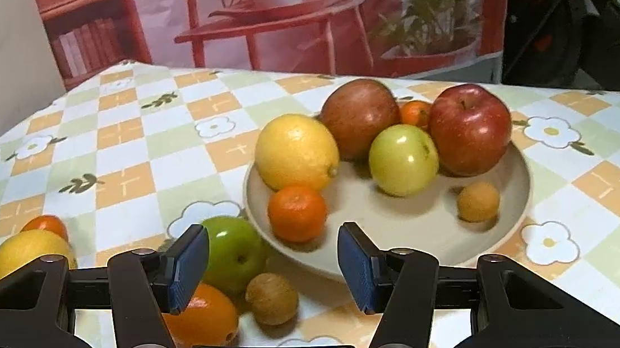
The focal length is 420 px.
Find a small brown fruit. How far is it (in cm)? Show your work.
Pixel: (272, 300)
Opposite edges: (251, 309), (294, 287)
Apparent size = √((294 − 251)² + (309 − 287)²) = 48 px
Physical size ≈ 2.5 cm
Distance from the camera = focal length × physical size / apparent size = 420 × 2.5 / 48 = 21.9 cm
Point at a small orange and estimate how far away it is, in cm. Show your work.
Pixel: (297, 208)
Opposite edges: (267, 214), (327, 214)
Apparent size = 327 − 267 = 60 px
Physical size ≈ 3.6 cm
Distance from the camera = focal length × physical size / apparent size = 420 × 3.6 / 60 = 25.2 cm
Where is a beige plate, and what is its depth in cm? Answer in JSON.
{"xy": [421, 221], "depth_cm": 25.4}
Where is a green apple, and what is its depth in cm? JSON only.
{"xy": [237, 254], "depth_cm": 21.7}
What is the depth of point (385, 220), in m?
0.261
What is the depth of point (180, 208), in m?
0.315
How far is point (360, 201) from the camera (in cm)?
28.2
